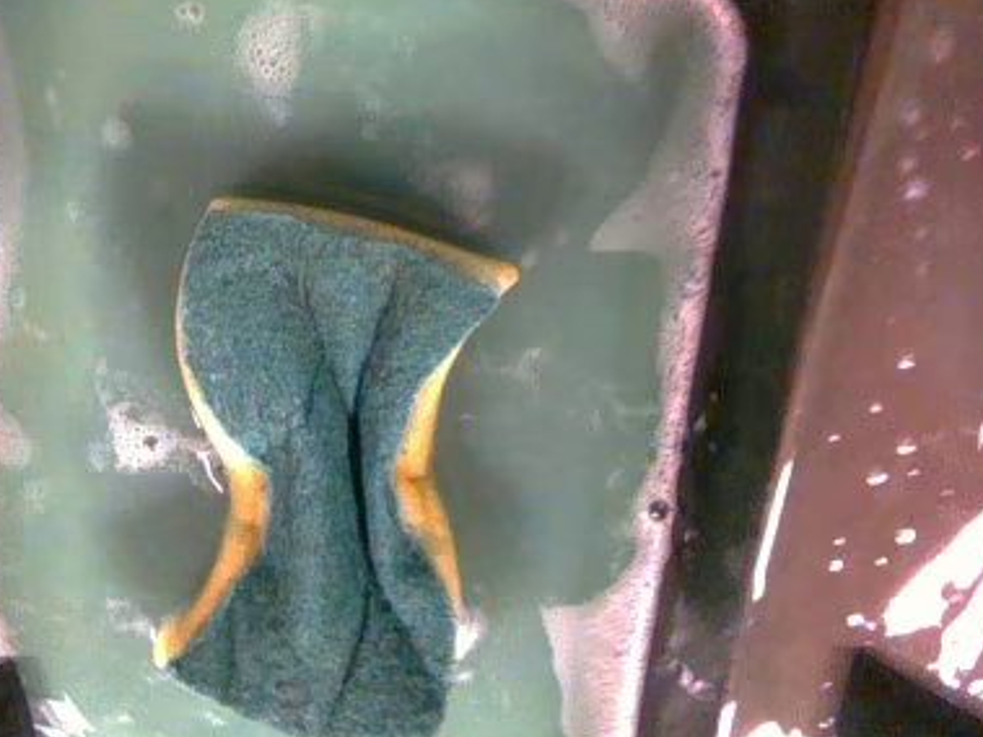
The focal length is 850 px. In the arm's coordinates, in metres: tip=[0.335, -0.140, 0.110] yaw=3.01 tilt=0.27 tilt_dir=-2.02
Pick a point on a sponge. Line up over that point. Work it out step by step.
Sponge: pixel (322, 465)
Going straight down, the gripper lands at: (398, 469)
Error right in the picture: about -0.017 m
Error up in the picture: about 0.002 m
Picture right, in the arm's axes = (cos(yaw), sin(yaw)) = (cos(3.01), sin(3.01)) = (-0.991, 0.131)
Picture up, in the arm's axes = (-sin(yaw), cos(yaw)) = (-0.131, -0.991)
Move = error right * picture right + error up * picture up = -0.017 * (-0.991, 0.131) + 0.002 * (-0.131, -0.991) = (0.017, -0.004) m
Goal = tip + move = (0.335, -0.140) + (0.017, -0.004) = (0.352, -0.144) m
Length of the move = sqrt(0.017^2 + (-0.004)^2) = 0.017 m
Lined up before the move (within 0.02 m)? 0.017 < 0.02, so yes
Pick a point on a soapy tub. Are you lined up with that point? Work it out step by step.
Soapy tub: pixel (732, 86)
Going straight down, the gripper lands at: (398, 469)
Error right in the picture: about 0.078 m
Error up in the picture: about 0.086 m
Picture right, in the arm's axes = (cos(yaw), sin(yaw)) = (cos(3.01), sin(3.01)) = (-0.991, 0.131)
Picture up, in the arm's axes = (-sin(yaw), cos(yaw)) = (-0.131, -0.991)
Move = error right * picture right + error up * picture up = 0.078 * (-0.991, 0.131) + 0.086 * (-0.131, -0.991) = (-0.089, -0.075) m
Goal = tip + move = (0.335, -0.140) + (-0.089, -0.075) = (0.246, -0.215) m
Length of the move = sqrt((-0.089)^2 + (-0.075)^2) = 0.116 m
Lined up (within 0.02 m)? 0.116 >= 0.02, so no
